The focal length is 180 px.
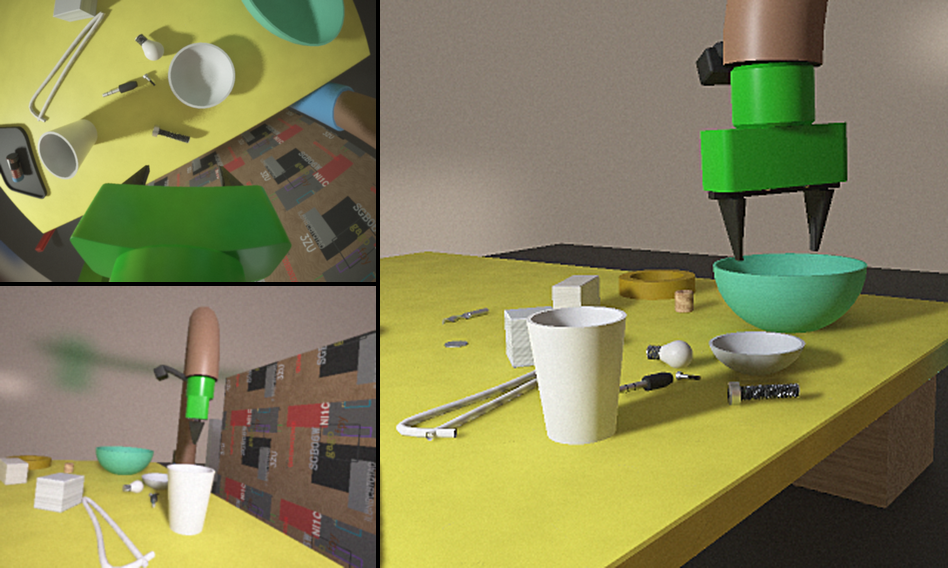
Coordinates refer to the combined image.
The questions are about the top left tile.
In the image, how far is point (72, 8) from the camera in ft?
0.49

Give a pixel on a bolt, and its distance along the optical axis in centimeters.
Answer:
(170, 134), 26.1 centimeters

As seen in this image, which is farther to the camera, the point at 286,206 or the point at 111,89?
the point at 286,206

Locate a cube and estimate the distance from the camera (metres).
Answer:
(74, 9), 0.150 metres

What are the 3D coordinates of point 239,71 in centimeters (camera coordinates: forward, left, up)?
(23.9, -7.5, 10.1)

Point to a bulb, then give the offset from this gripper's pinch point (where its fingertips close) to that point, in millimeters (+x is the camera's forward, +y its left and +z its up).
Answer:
(150,47), offset (36, 43, 143)

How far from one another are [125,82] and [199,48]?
115 millimetres

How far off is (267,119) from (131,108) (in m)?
0.85

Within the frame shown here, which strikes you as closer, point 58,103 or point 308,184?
point 58,103

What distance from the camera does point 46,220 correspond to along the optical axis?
36.4 cm

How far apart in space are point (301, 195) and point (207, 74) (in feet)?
1.50

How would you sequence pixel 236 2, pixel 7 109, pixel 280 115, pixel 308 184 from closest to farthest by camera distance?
pixel 236 2, pixel 7 109, pixel 308 184, pixel 280 115

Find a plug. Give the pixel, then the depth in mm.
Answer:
(122, 88), 230 mm

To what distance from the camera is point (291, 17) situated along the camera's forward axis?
7.74 inches

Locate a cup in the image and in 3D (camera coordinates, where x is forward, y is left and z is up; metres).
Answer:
(62, 152), at (0.230, 0.196, -0.018)

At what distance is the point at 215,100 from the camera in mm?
236

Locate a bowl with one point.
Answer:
[201,75]

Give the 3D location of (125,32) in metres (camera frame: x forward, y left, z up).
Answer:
(0.210, 0.089, 0.155)

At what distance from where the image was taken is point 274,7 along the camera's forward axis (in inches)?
7.59

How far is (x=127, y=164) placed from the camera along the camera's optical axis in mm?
293

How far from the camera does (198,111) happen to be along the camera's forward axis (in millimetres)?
261

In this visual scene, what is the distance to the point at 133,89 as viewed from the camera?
0.801ft

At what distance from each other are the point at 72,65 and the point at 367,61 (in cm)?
174.6
